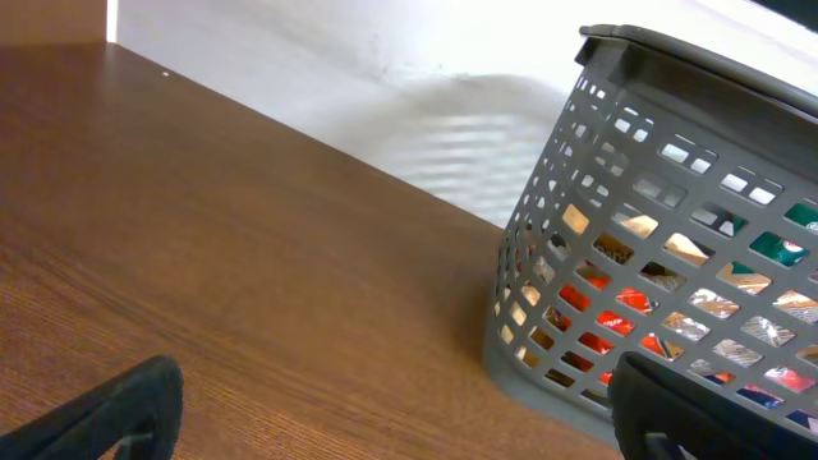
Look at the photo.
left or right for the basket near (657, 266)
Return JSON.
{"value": "right"}

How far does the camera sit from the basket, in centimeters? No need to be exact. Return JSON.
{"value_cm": 26}

